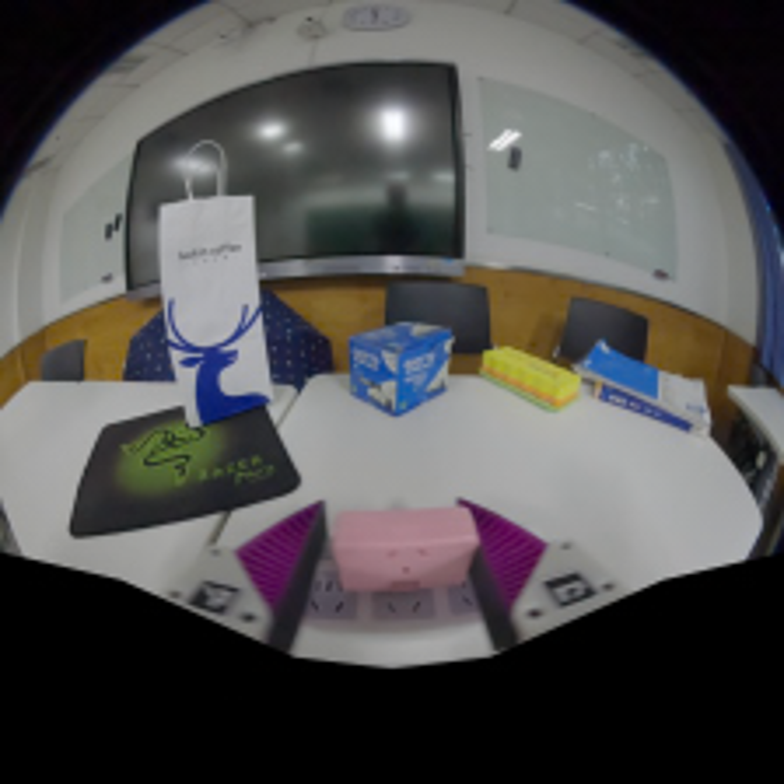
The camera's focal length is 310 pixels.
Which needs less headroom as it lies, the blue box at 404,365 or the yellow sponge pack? yellow sponge pack
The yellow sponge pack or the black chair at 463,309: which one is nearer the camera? yellow sponge pack
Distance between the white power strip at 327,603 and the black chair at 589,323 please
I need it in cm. 142.9
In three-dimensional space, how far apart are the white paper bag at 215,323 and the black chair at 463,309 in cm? 100.4
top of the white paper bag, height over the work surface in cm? 28.2
